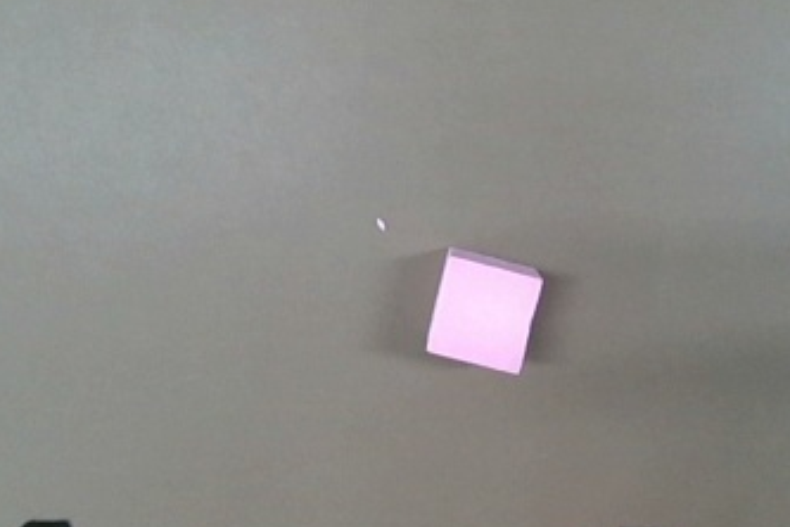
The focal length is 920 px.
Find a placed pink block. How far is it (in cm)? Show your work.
Position in the image: (487, 295)
Opposite edges: (471, 361), (497, 260)
Apparent size = √((497 − 471)² + (361 − 260)²) = 104 px
Real size ≈ 6.5 cm
Distance = focal length × real size / apparent size = 920 × 6.5 / 104 = 57.5 cm
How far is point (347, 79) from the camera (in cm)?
62.2
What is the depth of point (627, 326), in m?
0.629
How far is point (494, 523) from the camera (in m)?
0.641
